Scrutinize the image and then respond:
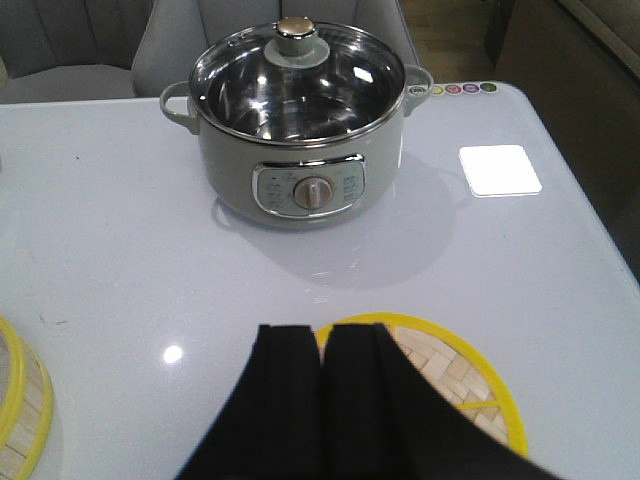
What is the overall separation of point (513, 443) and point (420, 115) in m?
0.48

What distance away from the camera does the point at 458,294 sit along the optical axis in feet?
1.75

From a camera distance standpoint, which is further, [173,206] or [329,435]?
[173,206]

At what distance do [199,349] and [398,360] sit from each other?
420 millimetres

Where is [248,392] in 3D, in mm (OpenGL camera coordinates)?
(-13, -30, -92)

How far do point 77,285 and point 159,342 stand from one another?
4.89 inches

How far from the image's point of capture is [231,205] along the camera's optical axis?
1.860 ft

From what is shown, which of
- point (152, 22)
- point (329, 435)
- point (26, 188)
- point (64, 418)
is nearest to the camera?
point (329, 435)

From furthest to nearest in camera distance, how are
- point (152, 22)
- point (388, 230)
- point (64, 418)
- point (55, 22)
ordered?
1. point (55, 22)
2. point (152, 22)
3. point (388, 230)
4. point (64, 418)

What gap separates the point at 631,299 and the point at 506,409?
21.2cm

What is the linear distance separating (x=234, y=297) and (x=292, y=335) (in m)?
0.43

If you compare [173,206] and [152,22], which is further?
[152,22]

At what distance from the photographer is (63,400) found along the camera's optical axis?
0.46m

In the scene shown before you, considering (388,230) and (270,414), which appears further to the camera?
(388,230)

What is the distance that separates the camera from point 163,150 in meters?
0.69

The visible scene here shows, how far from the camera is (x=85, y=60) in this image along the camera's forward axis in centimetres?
137.5

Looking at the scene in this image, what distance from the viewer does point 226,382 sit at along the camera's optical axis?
1.530ft

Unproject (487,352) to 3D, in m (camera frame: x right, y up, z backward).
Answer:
(0.168, -0.122, -0.488)

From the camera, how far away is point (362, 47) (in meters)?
0.57

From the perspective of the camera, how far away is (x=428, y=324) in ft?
1.59

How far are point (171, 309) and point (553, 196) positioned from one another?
1.580ft

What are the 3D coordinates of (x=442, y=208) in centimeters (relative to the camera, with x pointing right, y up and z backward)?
(15.7, 2.5, -61.6)

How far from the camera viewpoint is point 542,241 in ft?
1.90
